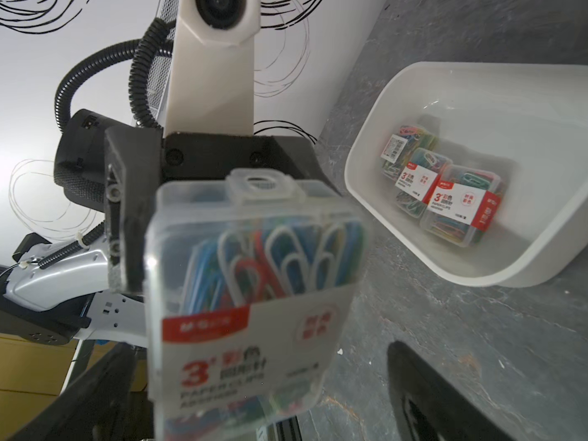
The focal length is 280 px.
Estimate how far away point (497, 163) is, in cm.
27.4
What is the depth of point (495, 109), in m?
0.283
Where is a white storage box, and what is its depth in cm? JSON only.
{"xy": [544, 124], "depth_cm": 24.3}
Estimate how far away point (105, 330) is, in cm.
40.1
